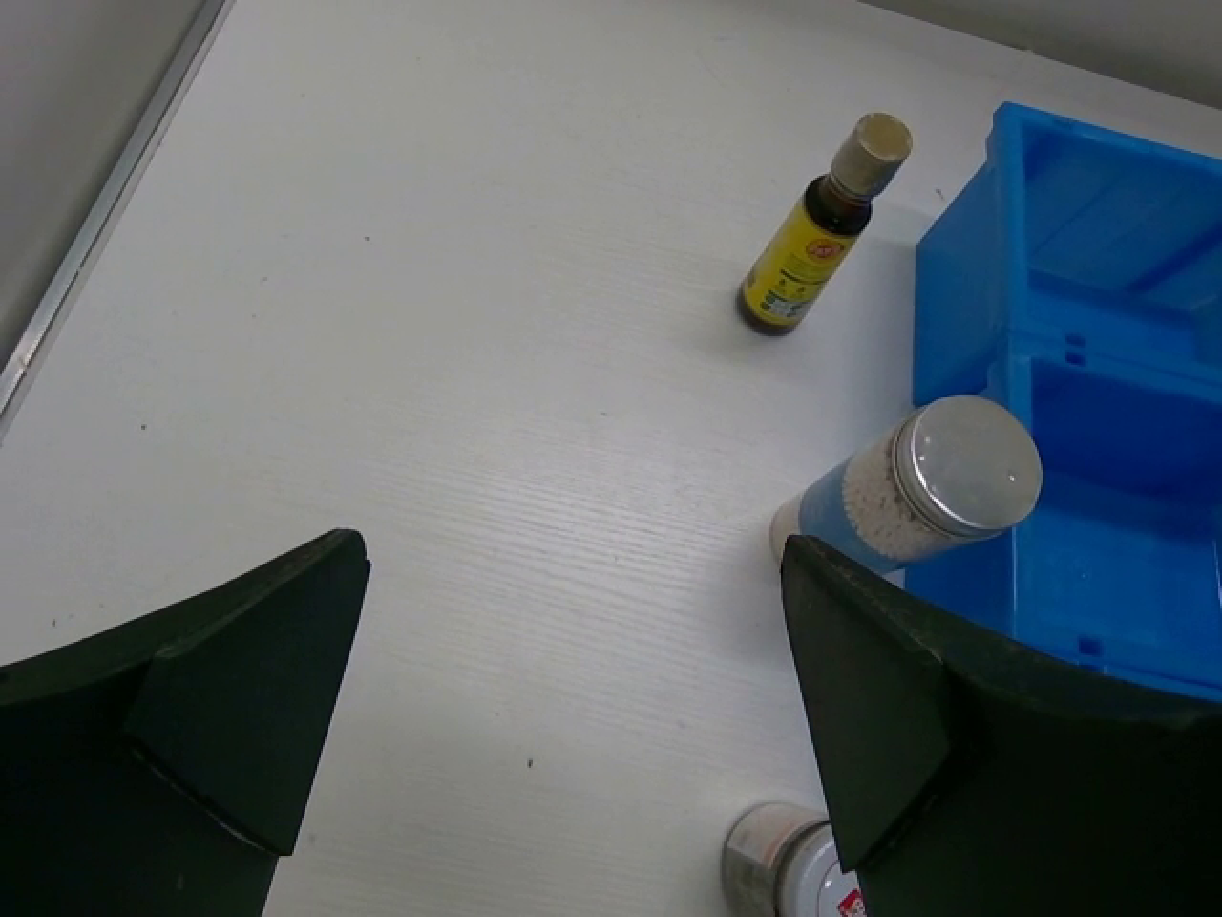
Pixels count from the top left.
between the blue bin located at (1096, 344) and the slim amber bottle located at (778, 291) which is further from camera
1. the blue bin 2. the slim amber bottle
2
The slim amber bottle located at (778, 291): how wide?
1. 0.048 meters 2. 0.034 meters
2
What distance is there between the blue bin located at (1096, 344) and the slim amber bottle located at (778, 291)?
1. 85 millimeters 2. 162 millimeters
2
